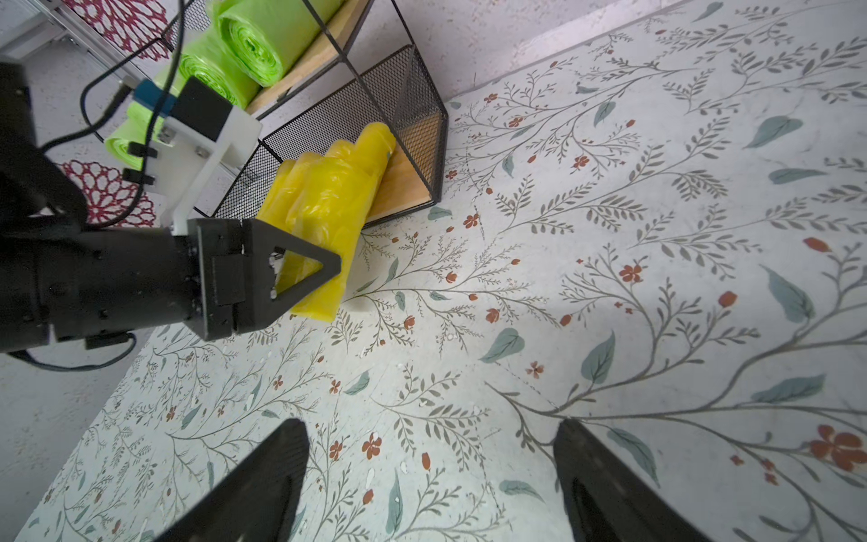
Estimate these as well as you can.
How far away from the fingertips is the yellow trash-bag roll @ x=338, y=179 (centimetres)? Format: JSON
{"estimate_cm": 26.9}
